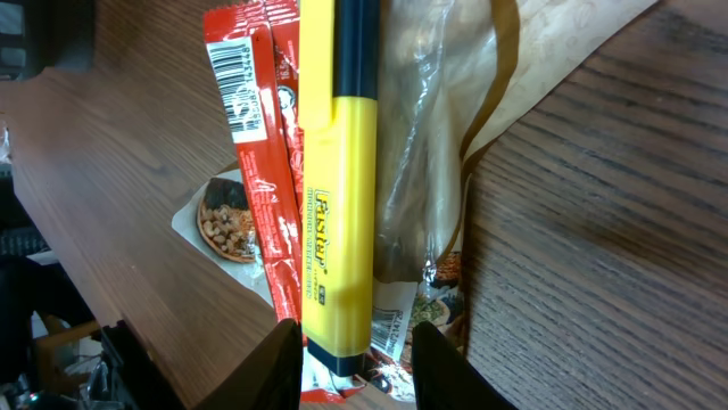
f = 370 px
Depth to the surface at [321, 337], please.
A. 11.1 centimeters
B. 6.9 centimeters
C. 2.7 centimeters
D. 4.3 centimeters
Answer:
A
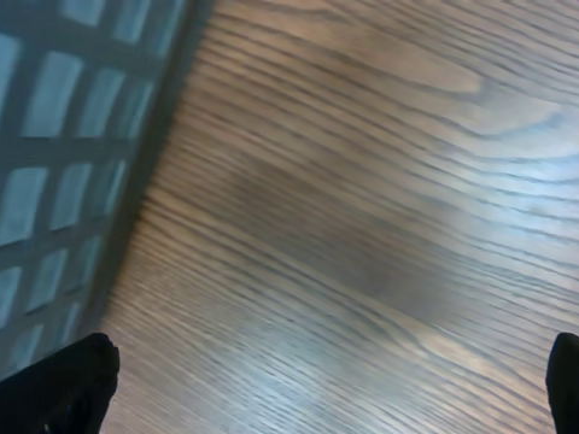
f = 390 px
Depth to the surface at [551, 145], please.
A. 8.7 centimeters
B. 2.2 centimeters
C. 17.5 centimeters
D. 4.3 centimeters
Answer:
C
